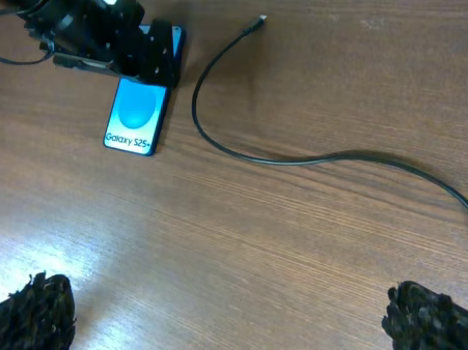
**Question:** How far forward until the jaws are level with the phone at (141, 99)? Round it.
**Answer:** 33cm more.

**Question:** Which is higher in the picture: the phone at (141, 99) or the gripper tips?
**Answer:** The phone at (141, 99) is higher in the picture.

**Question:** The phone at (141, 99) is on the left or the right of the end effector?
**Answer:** Left, as far as I can tell.

